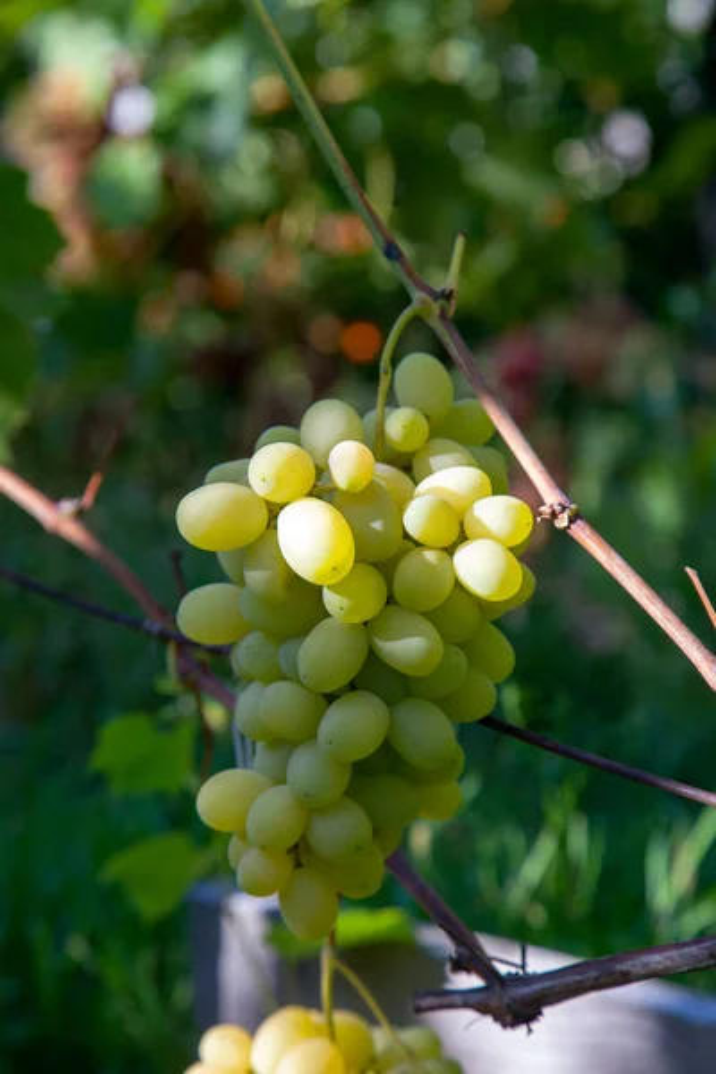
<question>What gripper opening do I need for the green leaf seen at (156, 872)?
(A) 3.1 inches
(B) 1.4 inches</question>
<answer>(B)</answer>
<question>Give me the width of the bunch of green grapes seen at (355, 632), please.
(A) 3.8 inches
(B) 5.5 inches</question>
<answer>(A)</answer>
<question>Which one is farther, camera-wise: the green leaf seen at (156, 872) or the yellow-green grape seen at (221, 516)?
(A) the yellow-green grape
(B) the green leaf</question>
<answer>(B)</answer>
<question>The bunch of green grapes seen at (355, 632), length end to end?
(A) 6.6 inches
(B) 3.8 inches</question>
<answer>(A)</answer>
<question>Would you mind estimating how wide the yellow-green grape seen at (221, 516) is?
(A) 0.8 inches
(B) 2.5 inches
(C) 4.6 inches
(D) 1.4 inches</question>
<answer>(A)</answer>
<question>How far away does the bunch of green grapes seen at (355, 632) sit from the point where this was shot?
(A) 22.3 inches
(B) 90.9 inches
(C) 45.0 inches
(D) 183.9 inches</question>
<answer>(A)</answer>
